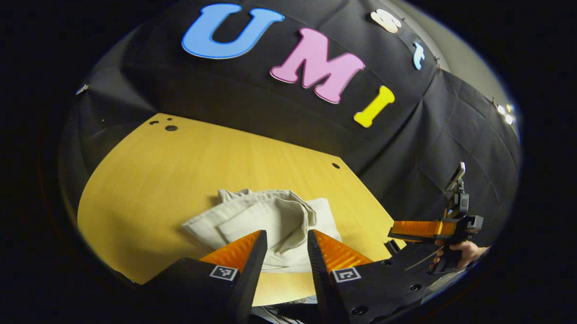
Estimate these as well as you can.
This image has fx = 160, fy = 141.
| the spot at (309, 59) to the spot at (238, 168) straight line (millimetres) | 519 |
| the spot at (397, 161) to the spot at (397, 135) straight line (millimetres) | 216 |
| the spot at (250, 48) to the spot at (257, 190) straight line (millimetres) | 538 |
| range to the spot at (238, 168) (millimetres) | 495 |
| camera range to the spot at (182, 120) (millimetres) | 559 |
| lens-to-spot at (250, 48) distance (millimetres) | 375 |
| the spot at (257, 190)/the spot at (397, 135) farther from lens | spot at (397, 135) |
| shallower of the spot at (309, 59) and the spot at (397, 161) | spot at (309, 59) |
